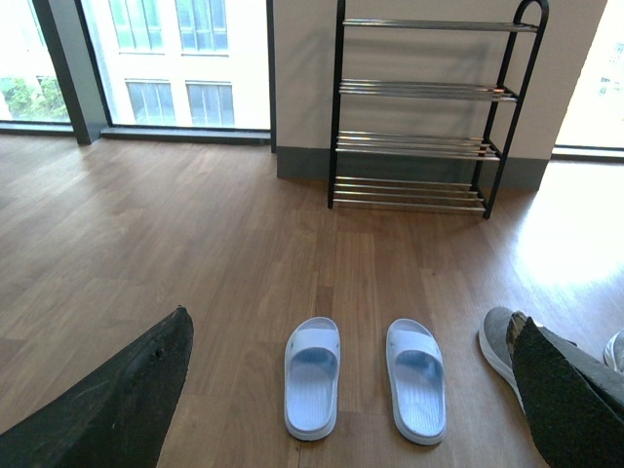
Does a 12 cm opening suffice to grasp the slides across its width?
Yes
